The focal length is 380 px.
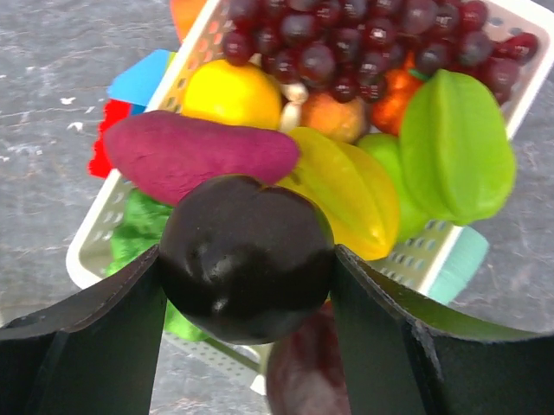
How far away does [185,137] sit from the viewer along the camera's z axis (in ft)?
0.628

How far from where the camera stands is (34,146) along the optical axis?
0.317 metres

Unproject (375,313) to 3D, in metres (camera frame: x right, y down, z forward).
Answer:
(0.023, 0.026, 0.091)

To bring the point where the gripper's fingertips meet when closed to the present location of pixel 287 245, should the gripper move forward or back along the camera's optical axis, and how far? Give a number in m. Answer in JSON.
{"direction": "back", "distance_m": 0.031}

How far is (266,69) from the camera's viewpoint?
238 millimetres

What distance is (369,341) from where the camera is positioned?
9.7cm

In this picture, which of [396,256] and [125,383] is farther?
[396,256]

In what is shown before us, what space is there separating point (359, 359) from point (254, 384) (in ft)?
0.483

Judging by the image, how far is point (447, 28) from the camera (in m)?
0.232

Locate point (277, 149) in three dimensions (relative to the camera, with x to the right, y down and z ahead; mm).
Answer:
(0, -29, 189)

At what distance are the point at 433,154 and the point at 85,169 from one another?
0.275 m

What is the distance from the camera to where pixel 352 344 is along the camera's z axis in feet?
0.365

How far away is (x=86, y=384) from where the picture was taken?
70mm

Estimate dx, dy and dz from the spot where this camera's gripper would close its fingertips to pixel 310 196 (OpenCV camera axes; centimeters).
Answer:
(3.0, -2.3, 6.4)

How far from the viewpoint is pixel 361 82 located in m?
0.232

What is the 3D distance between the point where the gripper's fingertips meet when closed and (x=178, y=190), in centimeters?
6.6

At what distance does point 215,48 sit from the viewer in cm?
25.5

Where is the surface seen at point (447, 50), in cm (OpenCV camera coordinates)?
(10.5, -9.7, 23.6)

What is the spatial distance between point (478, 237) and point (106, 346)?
272mm

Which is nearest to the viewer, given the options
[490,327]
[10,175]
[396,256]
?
[490,327]

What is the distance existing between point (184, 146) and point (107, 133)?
0.054m

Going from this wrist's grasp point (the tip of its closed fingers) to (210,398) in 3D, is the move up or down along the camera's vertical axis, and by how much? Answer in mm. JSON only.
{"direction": "down", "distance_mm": 145}

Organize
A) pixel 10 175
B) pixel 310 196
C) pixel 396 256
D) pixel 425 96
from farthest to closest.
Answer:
pixel 10 175, pixel 396 256, pixel 425 96, pixel 310 196

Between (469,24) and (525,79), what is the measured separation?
0.051 m

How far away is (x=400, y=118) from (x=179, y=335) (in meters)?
0.205

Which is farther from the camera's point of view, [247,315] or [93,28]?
[93,28]

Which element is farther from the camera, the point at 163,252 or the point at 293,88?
the point at 293,88
